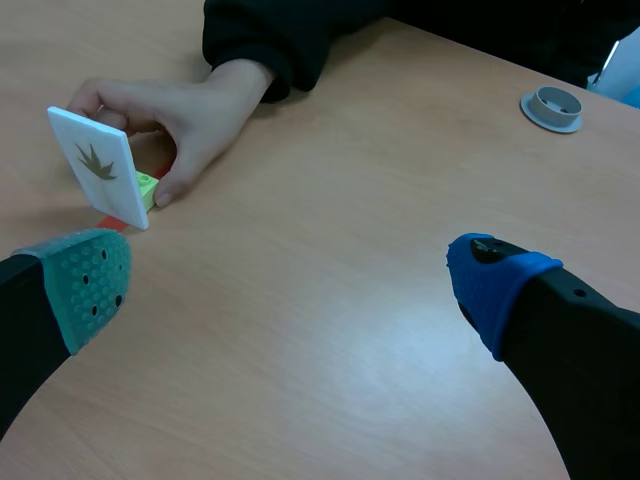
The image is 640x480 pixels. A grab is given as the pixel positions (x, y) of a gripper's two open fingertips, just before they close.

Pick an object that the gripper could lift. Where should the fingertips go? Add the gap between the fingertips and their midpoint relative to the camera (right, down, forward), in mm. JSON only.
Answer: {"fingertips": [[53, 135], [142, 177]], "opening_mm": 78, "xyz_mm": [-160, -57, 272]}

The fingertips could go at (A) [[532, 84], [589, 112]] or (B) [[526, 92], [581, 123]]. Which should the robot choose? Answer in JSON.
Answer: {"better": "B", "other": "slips"}

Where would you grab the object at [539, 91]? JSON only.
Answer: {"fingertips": [[523, 94], [581, 125]]}

